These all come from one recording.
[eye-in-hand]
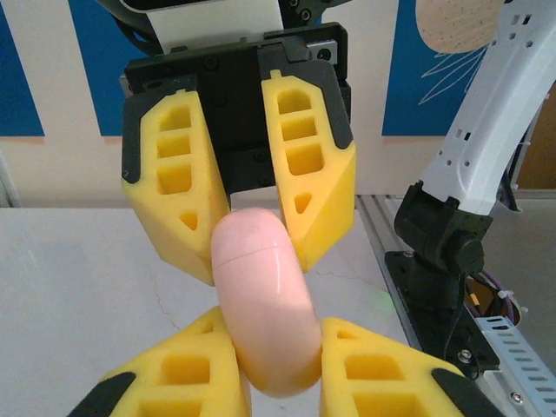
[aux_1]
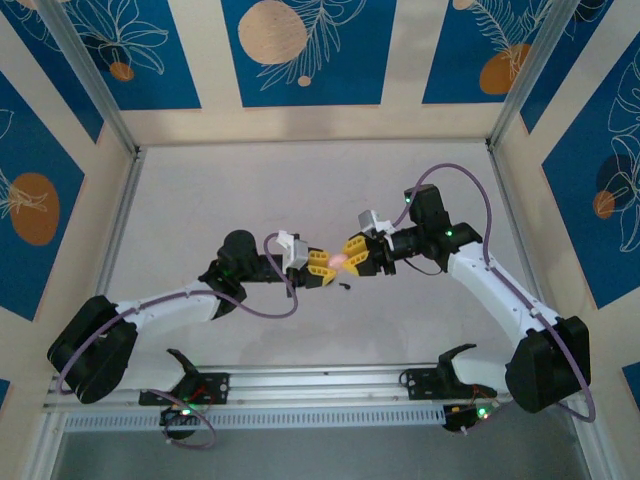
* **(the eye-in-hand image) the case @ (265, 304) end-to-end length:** 1.7 inches
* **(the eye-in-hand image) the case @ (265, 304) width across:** 0.7 inches
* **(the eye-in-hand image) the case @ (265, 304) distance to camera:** 2.7 inches
